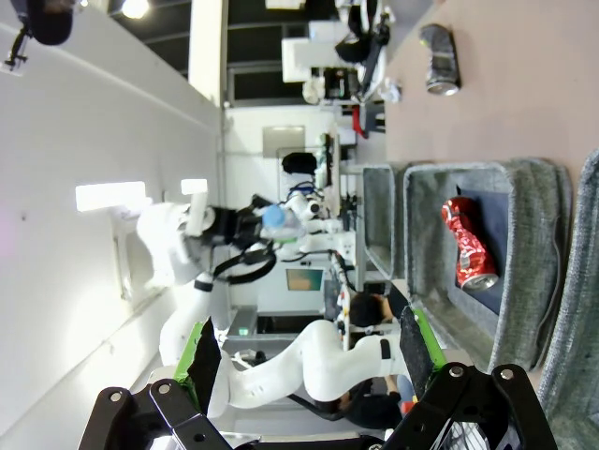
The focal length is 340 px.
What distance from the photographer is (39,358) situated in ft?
4.89

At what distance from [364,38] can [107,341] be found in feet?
8.44

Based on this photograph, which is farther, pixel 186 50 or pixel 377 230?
pixel 186 50

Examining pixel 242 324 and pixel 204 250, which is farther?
pixel 242 324

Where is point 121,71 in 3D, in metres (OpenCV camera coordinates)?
(-1.529, -1.415, 2.478)

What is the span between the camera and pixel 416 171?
489 millimetres

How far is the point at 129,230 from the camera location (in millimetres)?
2730

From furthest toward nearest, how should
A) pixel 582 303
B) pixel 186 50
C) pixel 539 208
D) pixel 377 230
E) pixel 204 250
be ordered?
pixel 186 50
pixel 377 230
pixel 204 250
pixel 539 208
pixel 582 303

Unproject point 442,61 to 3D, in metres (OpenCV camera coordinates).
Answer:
(0.225, -0.266, 0.448)

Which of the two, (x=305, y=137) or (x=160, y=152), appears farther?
(x=305, y=137)

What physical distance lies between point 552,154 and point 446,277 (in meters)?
0.30

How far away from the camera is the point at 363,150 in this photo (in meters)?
4.25

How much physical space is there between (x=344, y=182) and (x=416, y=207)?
221.7 centimetres

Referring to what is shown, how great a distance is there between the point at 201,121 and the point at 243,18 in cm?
233.4

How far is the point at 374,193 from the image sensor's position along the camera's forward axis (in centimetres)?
86.7

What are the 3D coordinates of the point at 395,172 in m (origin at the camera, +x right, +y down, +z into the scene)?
(0.176, -0.111, 0.586)

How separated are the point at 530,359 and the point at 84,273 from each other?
2473mm

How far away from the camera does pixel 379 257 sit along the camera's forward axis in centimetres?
77.4

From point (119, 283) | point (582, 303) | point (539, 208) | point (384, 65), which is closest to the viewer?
point (582, 303)

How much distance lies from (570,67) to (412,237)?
363mm

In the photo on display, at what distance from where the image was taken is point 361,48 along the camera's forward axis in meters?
1.47

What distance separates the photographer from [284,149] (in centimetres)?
545.7

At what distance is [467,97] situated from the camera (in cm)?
44.2
